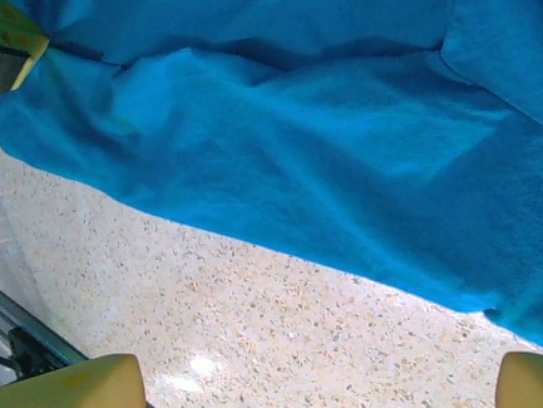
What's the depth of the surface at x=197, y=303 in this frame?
Around 32.1 cm.

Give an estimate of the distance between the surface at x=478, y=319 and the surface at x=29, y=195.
I get 40.5 cm.

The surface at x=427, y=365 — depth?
21.4 cm, roughly.

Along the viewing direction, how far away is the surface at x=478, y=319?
Depth: 19.3 cm.

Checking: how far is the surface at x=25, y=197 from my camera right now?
I'd say 46.7 cm.

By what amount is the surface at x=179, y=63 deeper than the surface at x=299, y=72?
Looks like 4.3 cm.

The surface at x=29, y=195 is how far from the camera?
That's 45.9 cm.

